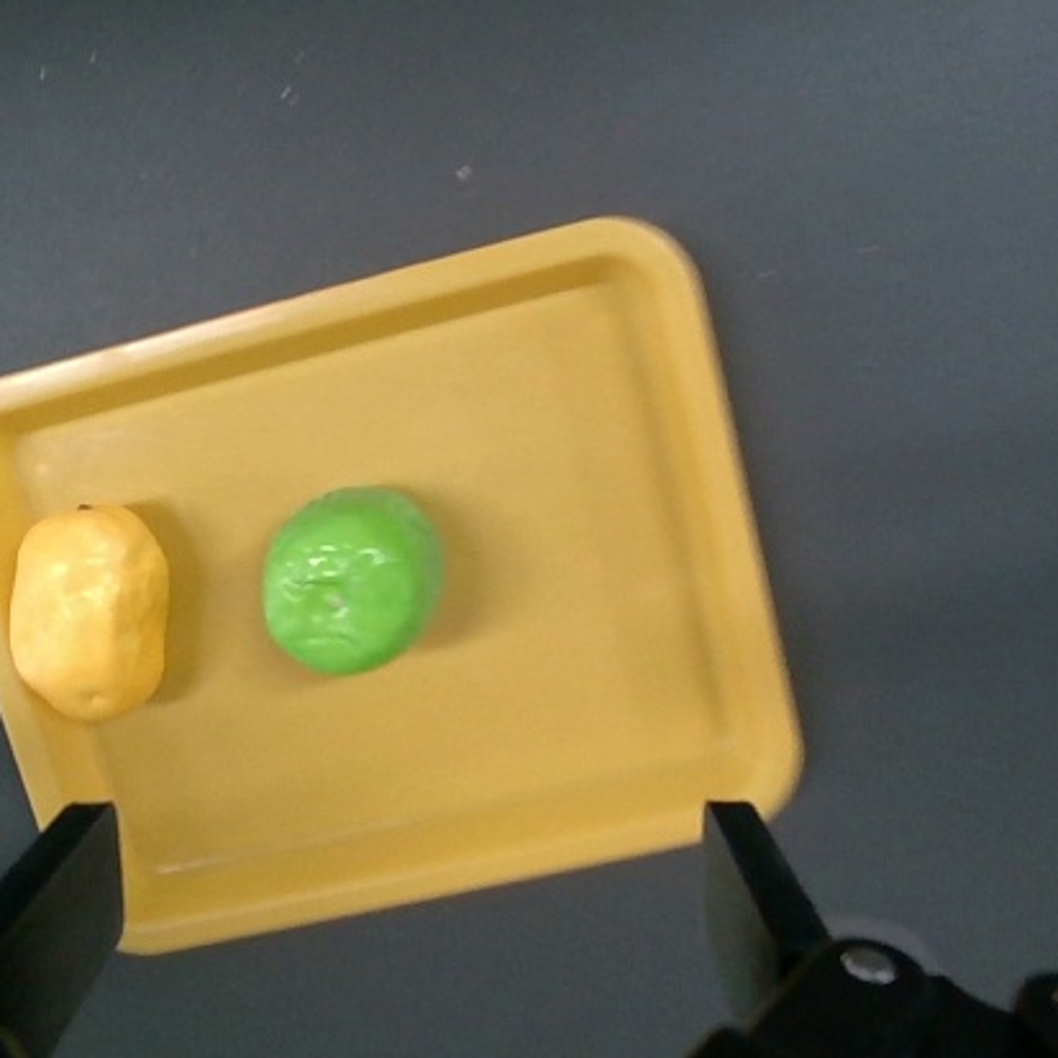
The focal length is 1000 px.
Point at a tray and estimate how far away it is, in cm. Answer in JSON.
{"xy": [590, 690], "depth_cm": 43.6}
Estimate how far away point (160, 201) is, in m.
0.414
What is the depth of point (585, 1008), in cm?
45.9
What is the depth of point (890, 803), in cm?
43.8
